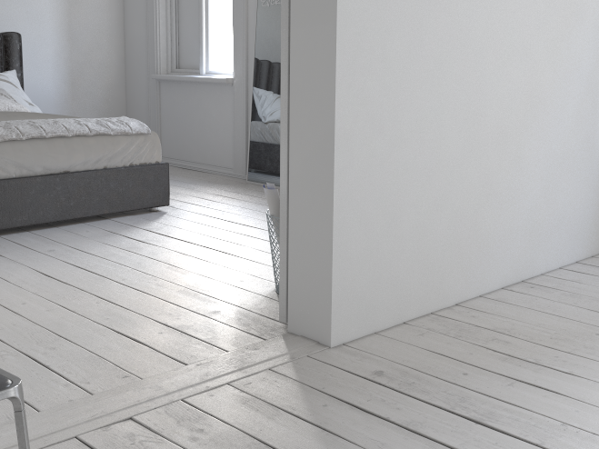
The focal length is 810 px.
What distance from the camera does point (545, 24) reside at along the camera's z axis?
140 inches

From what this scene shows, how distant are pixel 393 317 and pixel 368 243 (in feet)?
1.16

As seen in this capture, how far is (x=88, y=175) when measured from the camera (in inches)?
191

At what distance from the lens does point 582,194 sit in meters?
4.03

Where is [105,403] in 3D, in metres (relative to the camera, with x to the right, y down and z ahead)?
(-0.57, 0.52, 2.41)

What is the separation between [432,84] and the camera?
3046 mm

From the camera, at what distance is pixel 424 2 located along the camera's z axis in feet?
9.64

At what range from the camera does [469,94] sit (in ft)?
10.6

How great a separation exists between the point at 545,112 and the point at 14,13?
5028mm

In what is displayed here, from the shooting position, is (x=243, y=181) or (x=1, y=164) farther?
(x=243, y=181)

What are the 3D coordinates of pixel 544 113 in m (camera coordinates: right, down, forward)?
(1.12, -0.51, 3.65)

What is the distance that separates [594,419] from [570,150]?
1.86 metres

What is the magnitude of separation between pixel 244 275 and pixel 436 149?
116cm

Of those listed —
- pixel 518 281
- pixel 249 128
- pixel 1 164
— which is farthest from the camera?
pixel 249 128

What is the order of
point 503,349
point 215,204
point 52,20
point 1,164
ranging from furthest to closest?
1. point 52,20
2. point 215,204
3. point 1,164
4. point 503,349

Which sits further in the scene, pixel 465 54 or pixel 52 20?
pixel 52 20

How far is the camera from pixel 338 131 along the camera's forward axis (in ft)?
8.95

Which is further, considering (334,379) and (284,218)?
(284,218)

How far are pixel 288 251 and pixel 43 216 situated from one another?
7.35 ft

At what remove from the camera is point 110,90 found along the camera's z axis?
7.70 meters

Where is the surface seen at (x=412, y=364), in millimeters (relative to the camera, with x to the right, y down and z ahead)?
(379, 472, 2722)

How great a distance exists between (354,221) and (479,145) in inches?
31.3

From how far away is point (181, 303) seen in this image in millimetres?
3369
